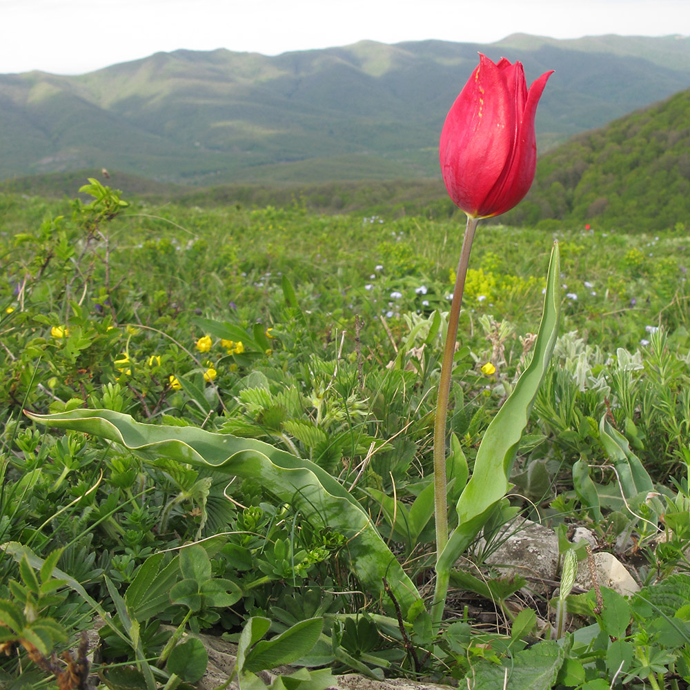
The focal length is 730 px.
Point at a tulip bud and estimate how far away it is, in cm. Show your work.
Location: (491, 139)
Opposite edges: (476, 217), (505, 59)
Span in the image = sqrt((505 - 476)^2 + (217 - 59)^2) = 161 px
Actual span ≈ 6.2 cm
Depth = focal length * actual span / span in the image = 730 * 6.2 / 161 = 28.1 cm
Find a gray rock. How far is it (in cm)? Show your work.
Location: (527, 553)
Opposite edges: (499, 533), (556, 575)
Span in the image = sqrt((556 - 499)^2 + (575 - 533)^2) = 71 px
Actual span ≈ 3.5 cm
Depth = focal length * actual span / span in the image = 730 * 3.5 / 71 = 36.0 cm
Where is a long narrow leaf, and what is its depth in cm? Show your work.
Location: (269, 475)
Opposite edges: (29, 415), (418, 594)
Span in the image = sqrt((418 - 29)^2 + (594 - 415)^2) = 428 px
Actual span ≈ 17.5 cm
Depth = focal length * actual span / span in the image = 730 * 17.5 / 428 = 29.8 cm
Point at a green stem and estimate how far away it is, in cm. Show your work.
Location: (444, 407)
Opposite edges: (435, 606), (468, 219)
Span in the image = sqrt((468 - 435)^2 + (606 - 219)^2) = 388 px
Actual span ≈ 15.5 cm
Depth = focal length * actual span / span in the image = 730 * 15.5 / 388 = 29.2 cm
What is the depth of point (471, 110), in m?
0.288
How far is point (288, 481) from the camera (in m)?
0.301
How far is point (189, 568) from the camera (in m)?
0.299
